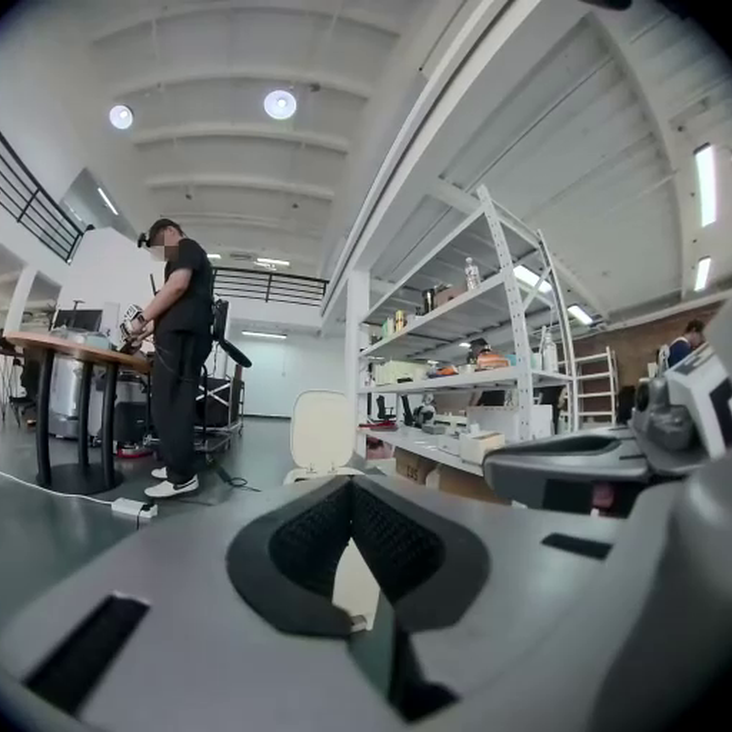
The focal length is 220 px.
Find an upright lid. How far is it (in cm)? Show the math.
Position in the image: (320, 431)
Endpoints: (290, 431), (352, 431)
Apparent size = 352 - 290 = 62 px
Physical size ≈ 18.1 cm
Distance = focal length · physical size / apparent size = 220 · 18.1 / 62 = 64.2 cm
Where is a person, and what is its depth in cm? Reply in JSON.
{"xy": [182, 372], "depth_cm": 105.4}
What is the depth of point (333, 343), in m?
5.518
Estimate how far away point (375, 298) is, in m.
3.552
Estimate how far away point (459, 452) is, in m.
0.963
